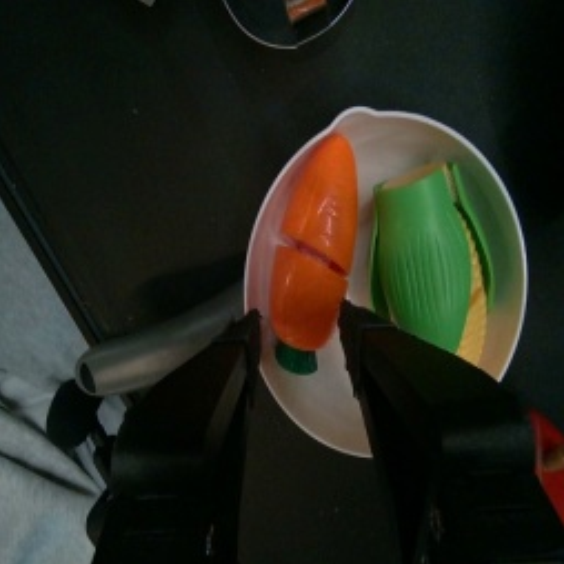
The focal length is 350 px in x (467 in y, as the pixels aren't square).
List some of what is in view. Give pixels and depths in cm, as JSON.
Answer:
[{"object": "white bowl", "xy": [507, 232], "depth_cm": 13.6}, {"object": "glossy orange plastic carrot", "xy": [314, 238], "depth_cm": 15.2}, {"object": "green vegetable", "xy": [425, 263], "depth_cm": 13.5}]

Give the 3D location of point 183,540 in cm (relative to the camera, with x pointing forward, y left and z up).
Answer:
(6.5, 1.9, -3.7)

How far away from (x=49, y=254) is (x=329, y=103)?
0.178m

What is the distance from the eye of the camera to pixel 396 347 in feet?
0.333

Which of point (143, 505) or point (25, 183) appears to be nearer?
point (143, 505)

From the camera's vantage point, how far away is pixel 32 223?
20.9 cm

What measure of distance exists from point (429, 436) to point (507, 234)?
9.1cm

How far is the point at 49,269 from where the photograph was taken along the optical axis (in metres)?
0.215

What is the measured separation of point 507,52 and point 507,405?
130 mm

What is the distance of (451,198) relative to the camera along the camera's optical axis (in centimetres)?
13.9

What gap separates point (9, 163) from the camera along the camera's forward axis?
7.90 inches

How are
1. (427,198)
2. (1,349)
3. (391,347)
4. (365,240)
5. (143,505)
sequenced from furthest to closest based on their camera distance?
(1,349) > (365,240) > (427,198) > (391,347) > (143,505)

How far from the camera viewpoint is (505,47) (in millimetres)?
150

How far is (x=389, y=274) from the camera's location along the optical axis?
14.5 centimetres

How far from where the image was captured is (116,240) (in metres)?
0.202

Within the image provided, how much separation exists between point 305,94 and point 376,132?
0.127 feet

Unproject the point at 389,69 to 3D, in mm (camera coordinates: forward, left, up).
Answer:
(158, -49, 72)

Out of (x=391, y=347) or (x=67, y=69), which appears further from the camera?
(x=67, y=69)
